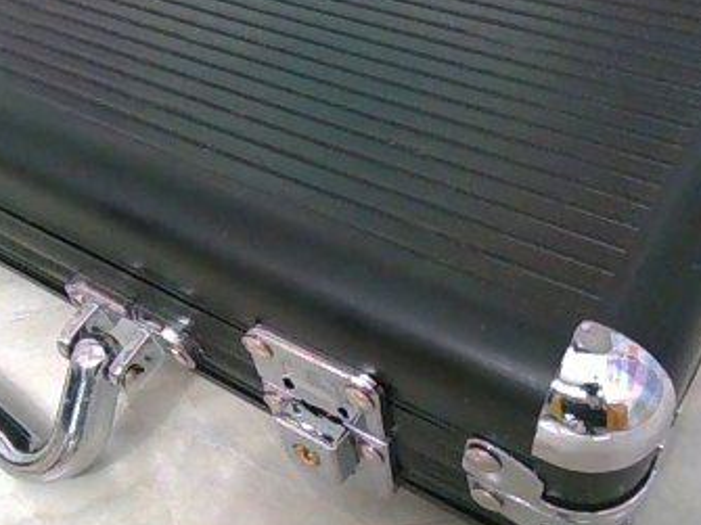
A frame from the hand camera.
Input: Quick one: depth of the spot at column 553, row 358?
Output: roughly 11.2 centimetres
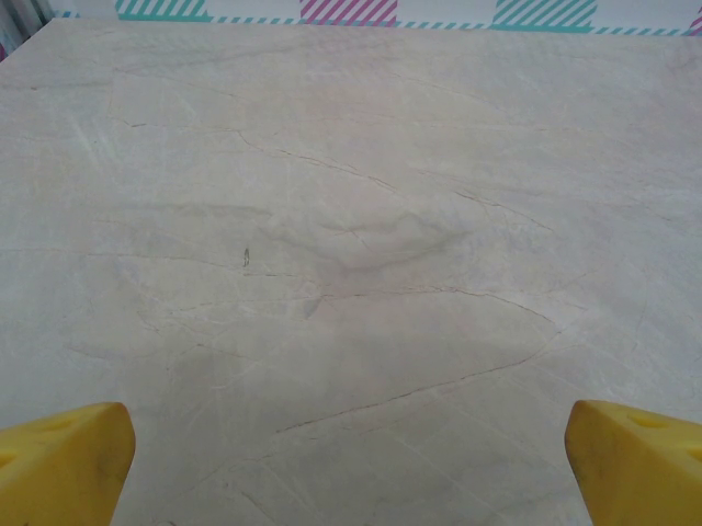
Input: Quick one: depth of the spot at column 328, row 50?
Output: roughly 33.3 centimetres
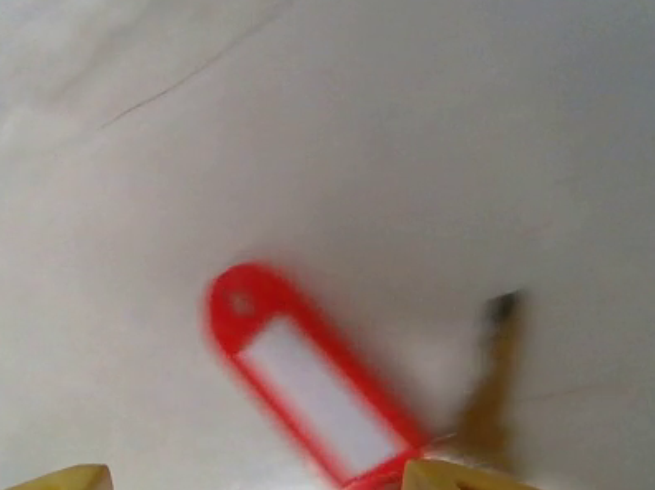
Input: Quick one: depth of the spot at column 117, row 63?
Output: roughly 11.6 centimetres
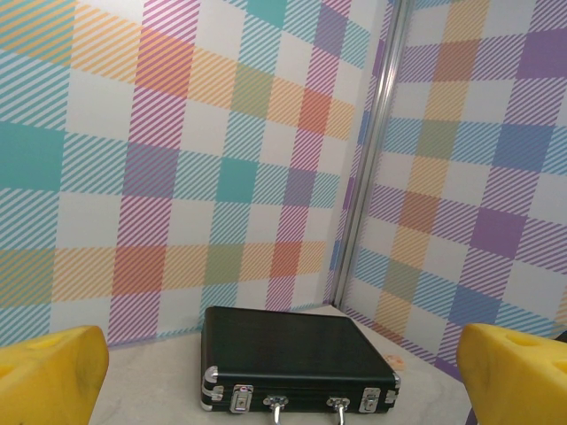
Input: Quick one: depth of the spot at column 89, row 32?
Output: roughly 48.6 centimetres
